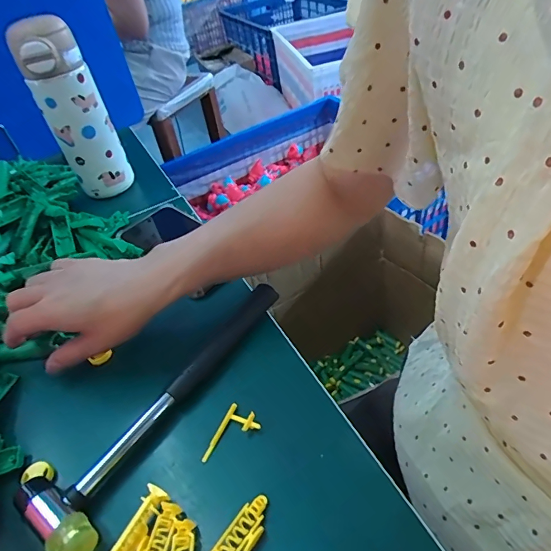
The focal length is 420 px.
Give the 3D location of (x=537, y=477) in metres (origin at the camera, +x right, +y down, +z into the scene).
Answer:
(0.153, 0.118, 0.246)

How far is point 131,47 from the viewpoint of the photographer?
3.550 feet

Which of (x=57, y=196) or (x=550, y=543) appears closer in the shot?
(x=550, y=543)

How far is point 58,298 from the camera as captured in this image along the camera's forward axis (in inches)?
12.10

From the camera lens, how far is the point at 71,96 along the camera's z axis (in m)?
0.465

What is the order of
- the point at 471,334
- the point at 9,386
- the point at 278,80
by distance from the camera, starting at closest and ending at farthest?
the point at 471,334 < the point at 9,386 < the point at 278,80

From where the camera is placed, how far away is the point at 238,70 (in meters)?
2.374

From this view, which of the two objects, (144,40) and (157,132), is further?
(157,132)

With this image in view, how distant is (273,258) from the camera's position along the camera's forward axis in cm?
34.8

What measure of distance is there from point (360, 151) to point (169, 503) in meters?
0.260

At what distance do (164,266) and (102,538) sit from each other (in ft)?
0.598

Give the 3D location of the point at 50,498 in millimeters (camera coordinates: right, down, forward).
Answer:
(-142, 140, 265)

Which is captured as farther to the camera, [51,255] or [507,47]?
[51,255]

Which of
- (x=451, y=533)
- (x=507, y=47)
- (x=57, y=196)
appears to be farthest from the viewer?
(x=57, y=196)

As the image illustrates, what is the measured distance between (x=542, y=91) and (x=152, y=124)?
4.066ft

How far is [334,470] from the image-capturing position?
27.5 centimetres

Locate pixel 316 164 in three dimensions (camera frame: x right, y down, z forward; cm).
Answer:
(3.4, -9.2, 34.7)

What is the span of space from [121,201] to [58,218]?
11.4 cm

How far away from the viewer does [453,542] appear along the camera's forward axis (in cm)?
29.5

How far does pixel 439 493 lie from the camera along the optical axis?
30.8cm

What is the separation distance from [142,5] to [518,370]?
1.255m

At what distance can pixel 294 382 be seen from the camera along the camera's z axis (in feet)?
1.032

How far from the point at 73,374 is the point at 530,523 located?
345 mm
